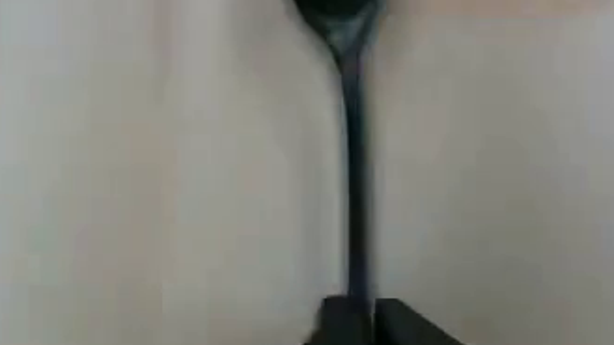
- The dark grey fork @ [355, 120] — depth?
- 120 mm
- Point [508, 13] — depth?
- 118 mm
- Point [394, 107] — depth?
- 119 mm
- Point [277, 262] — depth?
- 118 mm
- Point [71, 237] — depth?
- 129 mm
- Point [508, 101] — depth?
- 114 mm
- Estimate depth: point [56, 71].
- 138 mm
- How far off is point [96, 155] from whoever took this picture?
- 132 mm
